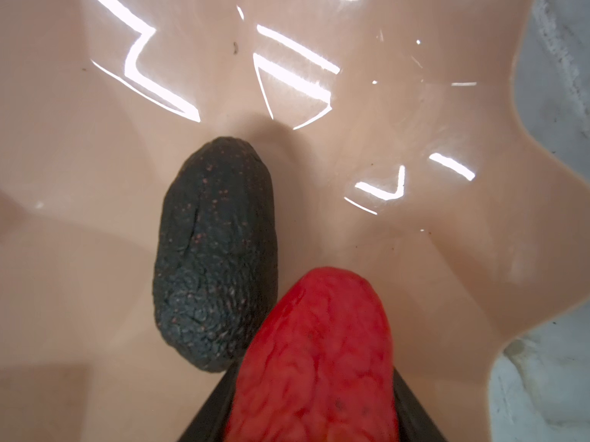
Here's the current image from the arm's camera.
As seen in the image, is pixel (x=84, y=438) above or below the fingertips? Pixel (x=84, y=438) appears below the fingertips in the image.
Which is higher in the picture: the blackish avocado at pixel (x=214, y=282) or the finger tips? The blackish avocado at pixel (x=214, y=282) is higher in the picture.
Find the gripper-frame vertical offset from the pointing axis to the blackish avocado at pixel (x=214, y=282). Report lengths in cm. It's 2.9cm up.
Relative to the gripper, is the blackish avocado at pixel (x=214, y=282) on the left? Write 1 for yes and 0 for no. 1
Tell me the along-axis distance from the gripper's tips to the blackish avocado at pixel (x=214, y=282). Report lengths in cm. 1.2cm.
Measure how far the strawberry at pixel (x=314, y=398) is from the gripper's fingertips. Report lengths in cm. 3.4cm away.
